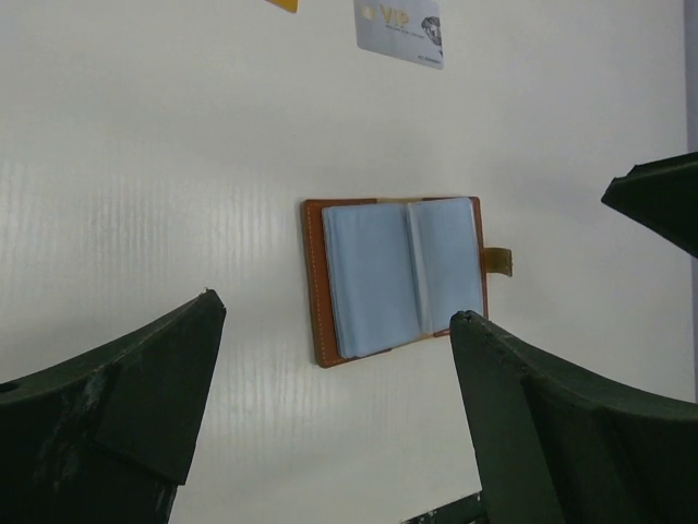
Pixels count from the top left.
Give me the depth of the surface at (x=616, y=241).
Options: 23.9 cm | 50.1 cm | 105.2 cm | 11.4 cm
50.1 cm
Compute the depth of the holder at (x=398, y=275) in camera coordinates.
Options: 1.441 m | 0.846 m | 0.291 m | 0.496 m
0.291 m
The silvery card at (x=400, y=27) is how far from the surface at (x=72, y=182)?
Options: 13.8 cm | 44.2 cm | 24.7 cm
24.7 cm
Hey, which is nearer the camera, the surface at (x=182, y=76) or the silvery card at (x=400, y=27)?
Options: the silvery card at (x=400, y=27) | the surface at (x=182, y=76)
the surface at (x=182, y=76)
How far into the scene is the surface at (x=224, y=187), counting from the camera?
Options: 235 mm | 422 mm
235 mm
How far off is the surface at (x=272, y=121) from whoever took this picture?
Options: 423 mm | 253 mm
253 mm
